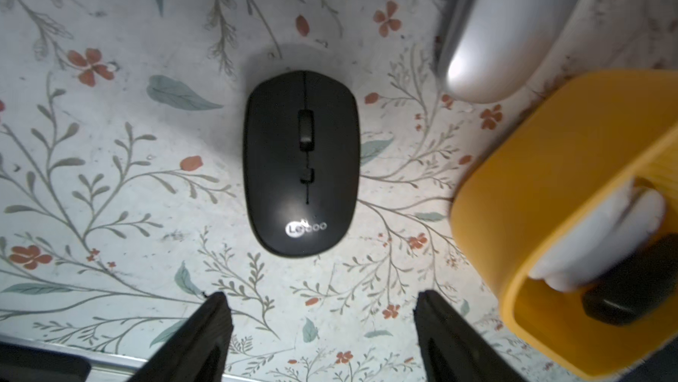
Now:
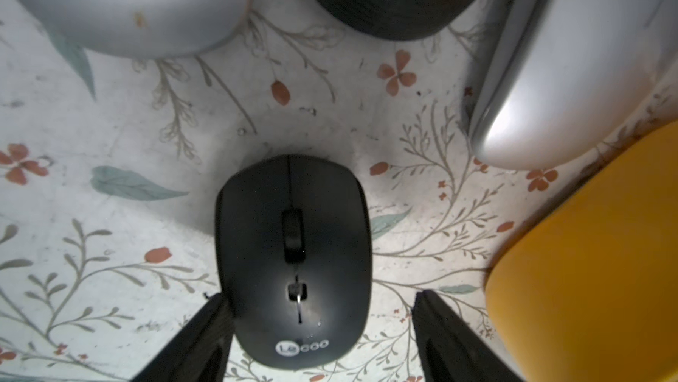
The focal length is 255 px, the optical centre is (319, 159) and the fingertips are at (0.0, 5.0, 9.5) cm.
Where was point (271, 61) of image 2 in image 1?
out of view
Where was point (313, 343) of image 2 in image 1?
[315, 224]
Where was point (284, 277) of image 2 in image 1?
[297, 162]
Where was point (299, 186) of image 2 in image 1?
[312, 93]
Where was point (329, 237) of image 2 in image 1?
[332, 139]
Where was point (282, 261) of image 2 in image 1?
[297, 149]
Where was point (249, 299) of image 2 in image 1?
[266, 183]
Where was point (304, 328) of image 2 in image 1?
[310, 209]
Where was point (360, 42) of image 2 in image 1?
out of view
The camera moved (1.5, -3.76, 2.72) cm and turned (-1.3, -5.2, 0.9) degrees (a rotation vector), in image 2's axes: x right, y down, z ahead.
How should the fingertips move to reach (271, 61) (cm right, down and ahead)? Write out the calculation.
In image 1: out of view, so can't triangulate
Estimated depth ≈ 8.2 cm
Right of the camera ≈ -1.6 cm
Down from the camera ≈ -3.0 cm
Offset = (right, down, depth) - fingertips = (-1.6, -3.0, 8.2) - (0.0, 5.0, 9.5) = (-1.6, -8.0, -1.3) cm
Would closing now pinch that exact spot? no
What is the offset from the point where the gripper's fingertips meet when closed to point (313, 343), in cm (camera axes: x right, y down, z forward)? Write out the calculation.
In image 1: (315, 224)
Lens distortion: small
With the camera's turn undone = (315, 224) rotated by (1.3, 5.2, -0.9) degrees = (339, 218)
Disparity in y = 218 - 343 = -125 px
Pixels from centre = 218 - 159 = 59 px
Depth = (focal length * move down - pixels from centre * move ahead) / disparity = (255 * (-3.76) - 59 * 2.72) / (-125) = (-958.8 - 160.48) / (-125) = -1119.28 / (-125) = 9.0 cm
Right of the camera ≈ -0.2 cm
Down from the camera ≈ 6.1 cm
Offset = (right, down, depth) - fingertips = (-0.2, 6.1, 9.0) - (0.0, 5.0, 9.5) = (-0.2, 1.1, -0.5) cm
Would closing now pinch that exact spot? yes
